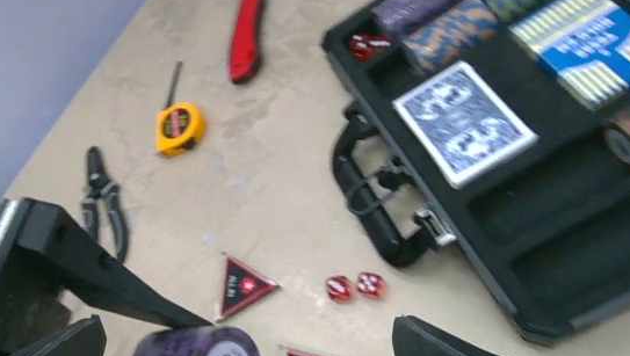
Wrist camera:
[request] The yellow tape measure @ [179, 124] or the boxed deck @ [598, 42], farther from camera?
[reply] the yellow tape measure
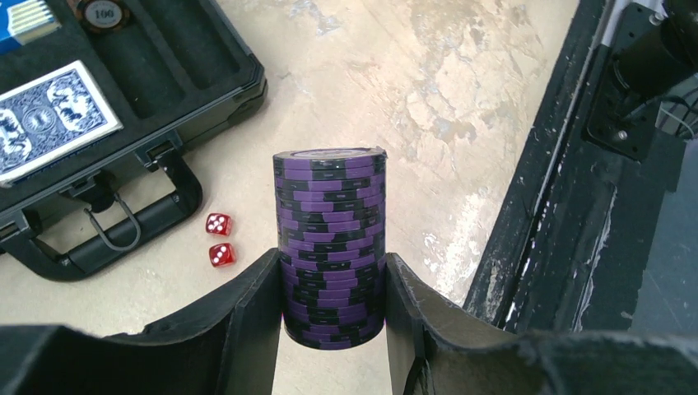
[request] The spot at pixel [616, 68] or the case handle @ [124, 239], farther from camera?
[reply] the spot at pixel [616, 68]
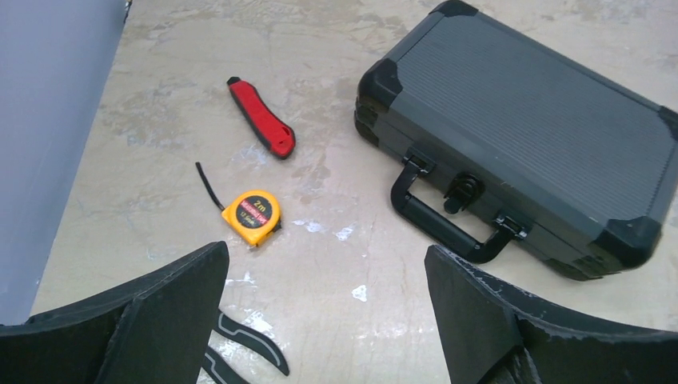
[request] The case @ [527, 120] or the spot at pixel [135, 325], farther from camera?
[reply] the case @ [527, 120]
